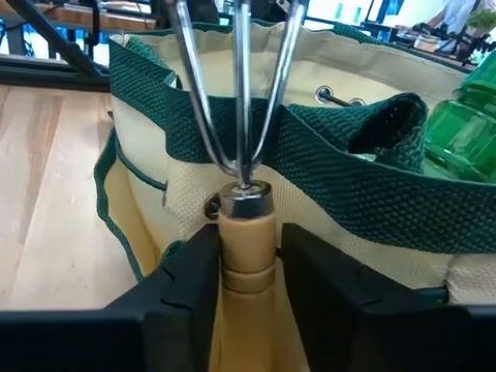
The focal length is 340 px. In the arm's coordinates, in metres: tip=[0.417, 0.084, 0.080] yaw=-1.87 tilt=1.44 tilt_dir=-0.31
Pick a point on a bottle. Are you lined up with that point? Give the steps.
Bottle: pixel (485, 124)
Where the gripper would land if lowered vertically: (257, 241)
Offset right in the picture ~ 0.085 m
Offset up in the picture ~ 0.037 m
Picture right, in the arm's axes = (cos(yaw), sin(yaw)) = (cos(-1.87), sin(-1.87)) = (-0.295, -0.956)
Picture up, in the arm's axes = (-sin(yaw), cos(yaw)) = (0.956, -0.295)
Move = offset right * picture right + offset up * picture up = 0.085 * (-0.295, -0.956) + 0.037 * (0.956, -0.295) = (0.010, -0.092) m
Goal = tip + move = (0.417, 0.084) + (0.010, -0.092) = (0.427, -0.008) m
Length of the move = sqrt(0.010**2 + (-0.092)**2) = 0.093 m
Lined up (within 0.02 m)? 0.093 >= 0.02, so no
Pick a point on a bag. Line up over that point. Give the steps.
Bag: pixel (457, 236)
Where the gripper would land if lowered vertically: (257, 241)
Offset right in the picture ~ 0.044 m
Offset up in the picture ~ -0.022 m
Picture right, in the arm's axes = (cos(yaw), sin(yaw)) = (cos(-1.87), sin(-1.87)) = (-0.295, -0.956)
Picture up, in the arm's axes = (-sin(yaw), cos(yaw)) = (0.956, -0.295)
Move = offset right * picture right + offset up * picture up = 0.044 * (-0.295, -0.956) + (-0.022) * (0.956, -0.295) = (-0.034, -0.036) m
Goal = tip + move = (0.417, 0.084) + (-0.034, -0.036) = (0.383, 0.048) m
Length of the move = sqrt((-0.034)**2 + (-0.036)**2) = 0.050 m
Lined up to begin with (within 0.02 m)? 0.050 >= 0.02, so no
